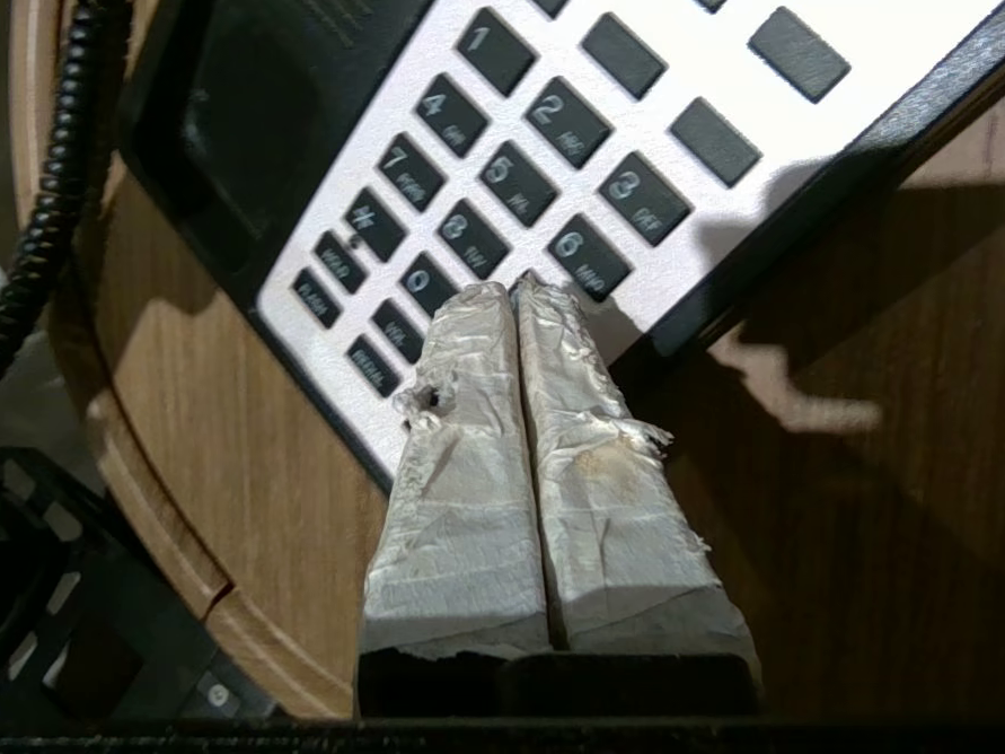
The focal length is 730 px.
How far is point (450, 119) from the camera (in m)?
0.154
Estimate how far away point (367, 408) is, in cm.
18.5
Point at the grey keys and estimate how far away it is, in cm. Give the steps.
Pixel: (514, 178)
Edges: (492, 158), (544, 210)
Span in the image = sqrt((544 - 492)^2 + (210 - 158)^2) = 74 px
True span ≈ 1.5 cm
Distance = focal length * true span / span in the image = 730 * 1.5 / 74 = 14.8 cm
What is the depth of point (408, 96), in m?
0.158
